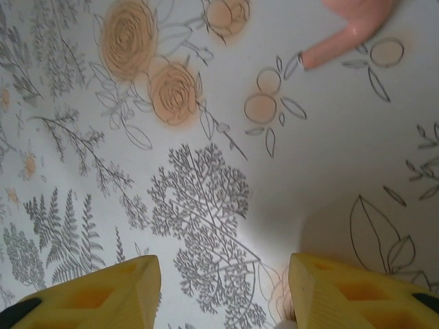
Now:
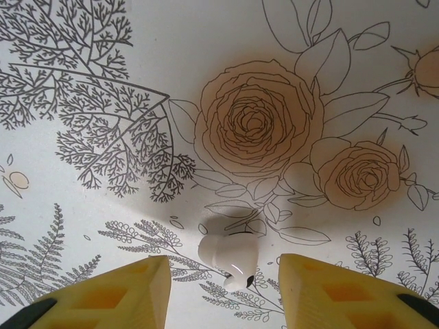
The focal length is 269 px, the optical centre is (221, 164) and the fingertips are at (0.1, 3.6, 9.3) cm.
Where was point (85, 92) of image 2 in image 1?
[205, 233]
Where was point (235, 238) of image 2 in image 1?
out of view
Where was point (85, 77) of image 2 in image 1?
[209, 224]
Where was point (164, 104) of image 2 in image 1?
[255, 264]
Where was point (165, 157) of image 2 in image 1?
[244, 301]
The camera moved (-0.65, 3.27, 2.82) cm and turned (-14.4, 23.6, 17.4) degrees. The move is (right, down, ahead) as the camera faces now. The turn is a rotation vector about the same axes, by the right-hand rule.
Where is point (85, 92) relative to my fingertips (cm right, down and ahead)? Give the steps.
In image 1: (205, 233)
Lens distortion: small
Without the rotation = (205, 233) rotated by (14.4, -23.6, -17.4) degrees = (102, 187)
Shift in y = 187 - 92 = 95 px
Pixels from centre = 187 - 164 = 23 px
Depth = (focal length · move down - pixels from centre · move ahead) / shift = (269 · 3.27 - 23 · 2.82) / 95 = (879.63 - 64.86) / 95 = 814.77 / 95 = 8.6 cm
Right of the camera = (x - centre x) · depth / focal length = (85 - 221) · 8.6 / 269 = -4.3 cm
Down from the camera = (y - centre y) · depth / focal length = (92 - 164) · 8.6 / 269 = -2.3 cm
Offset = (right, down, depth) - fingertips = (-4.3, -2.3, 8.6) - (0.1, 3.6, 9.3) = (-4.4, -5.9, -0.7) cm
Would closing now pinch that exact spot? no
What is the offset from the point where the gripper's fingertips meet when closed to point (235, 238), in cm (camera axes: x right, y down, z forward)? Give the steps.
In image 1: out of view, so can't triangulate
Estimated depth ≈ 10.0 cm
Right of the camera = (x - centre x) · depth / focal length = (235 - 221) · 10.0 / 269 = 0.5 cm
Down from the camera = (y - centre y) · depth / focal length = (238 - 164) · 10.0 / 269 = 2.8 cm
Offset = (right, down, depth) - fingertips = (0.5, 2.8, 10.0) - (0.1, 3.6, 9.3) = (0.4, -0.8, 0.7) cm
Would closing now pinch that exact spot? maybe
